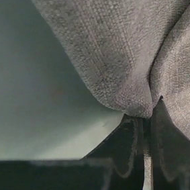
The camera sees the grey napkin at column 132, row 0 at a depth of 8.8 centimetres.
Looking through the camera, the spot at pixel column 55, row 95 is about 11.1 centimetres away.
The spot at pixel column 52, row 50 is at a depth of 9.8 centimetres.
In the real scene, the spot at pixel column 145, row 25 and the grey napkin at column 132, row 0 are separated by 1.7 centimetres, point to point.
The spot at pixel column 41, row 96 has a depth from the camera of 10.7 centimetres.
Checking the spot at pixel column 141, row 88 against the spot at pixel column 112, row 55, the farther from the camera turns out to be the spot at pixel column 141, row 88.
